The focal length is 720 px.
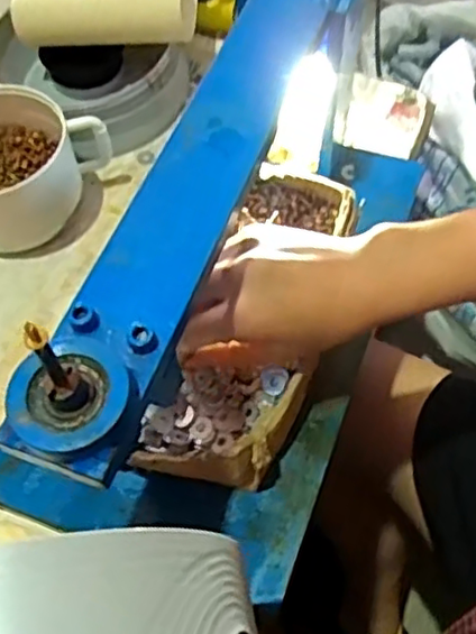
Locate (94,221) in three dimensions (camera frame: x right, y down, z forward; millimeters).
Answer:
(-115, -77, 576)

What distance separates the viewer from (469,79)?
0.67m

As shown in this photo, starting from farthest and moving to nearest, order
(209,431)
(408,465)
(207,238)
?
1. (408,465)
2. (209,431)
3. (207,238)

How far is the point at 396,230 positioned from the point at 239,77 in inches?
4.90

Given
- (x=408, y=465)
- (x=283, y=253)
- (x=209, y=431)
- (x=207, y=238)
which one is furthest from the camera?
(x=408, y=465)

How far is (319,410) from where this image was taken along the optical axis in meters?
0.47

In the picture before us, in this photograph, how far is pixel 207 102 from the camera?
386mm

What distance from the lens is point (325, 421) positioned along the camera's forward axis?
46.9cm

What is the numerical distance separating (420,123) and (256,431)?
34.0 centimetres

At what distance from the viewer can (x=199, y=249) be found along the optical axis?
347mm

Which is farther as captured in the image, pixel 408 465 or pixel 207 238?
pixel 408 465

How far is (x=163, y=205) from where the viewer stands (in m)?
0.35

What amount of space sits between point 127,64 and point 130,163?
0.09 meters

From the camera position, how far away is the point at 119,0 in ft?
1.87

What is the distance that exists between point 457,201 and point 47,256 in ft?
1.24

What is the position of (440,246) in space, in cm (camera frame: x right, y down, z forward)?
(11.3, -4.0, 40.0)

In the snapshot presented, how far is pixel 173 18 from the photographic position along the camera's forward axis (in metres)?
0.57

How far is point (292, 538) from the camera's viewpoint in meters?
0.44

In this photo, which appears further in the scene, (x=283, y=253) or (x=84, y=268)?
(x=84, y=268)

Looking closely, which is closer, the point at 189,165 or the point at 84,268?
the point at 189,165

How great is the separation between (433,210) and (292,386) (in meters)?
0.36

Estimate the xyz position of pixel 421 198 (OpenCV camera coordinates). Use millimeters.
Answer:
(189, -123, 734)

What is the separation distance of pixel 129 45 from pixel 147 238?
315 millimetres
